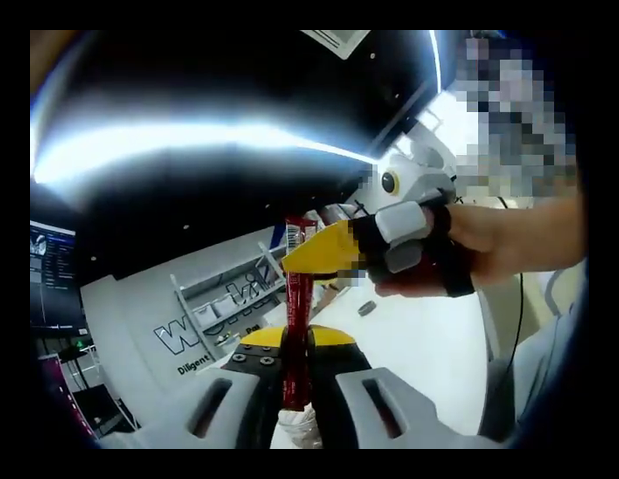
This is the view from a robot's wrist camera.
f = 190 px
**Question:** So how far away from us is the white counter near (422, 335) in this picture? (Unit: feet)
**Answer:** 0.9ft.

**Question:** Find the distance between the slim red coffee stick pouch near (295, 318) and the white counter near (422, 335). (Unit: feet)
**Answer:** 1.1ft.

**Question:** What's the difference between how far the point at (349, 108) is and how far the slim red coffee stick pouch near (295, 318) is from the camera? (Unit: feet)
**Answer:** 7.7ft.

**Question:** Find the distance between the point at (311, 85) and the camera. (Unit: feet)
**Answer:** 5.6ft.

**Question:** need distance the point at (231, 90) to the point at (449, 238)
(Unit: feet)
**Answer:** 6.6ft.

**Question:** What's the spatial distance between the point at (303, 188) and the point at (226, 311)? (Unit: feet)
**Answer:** 9.4ft.

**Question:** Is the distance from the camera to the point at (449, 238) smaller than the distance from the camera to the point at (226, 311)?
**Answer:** Yes.

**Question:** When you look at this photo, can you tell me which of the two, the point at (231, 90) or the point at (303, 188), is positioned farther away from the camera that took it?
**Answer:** The point at (303, 188).

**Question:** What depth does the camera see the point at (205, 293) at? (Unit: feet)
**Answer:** 8.3ft.

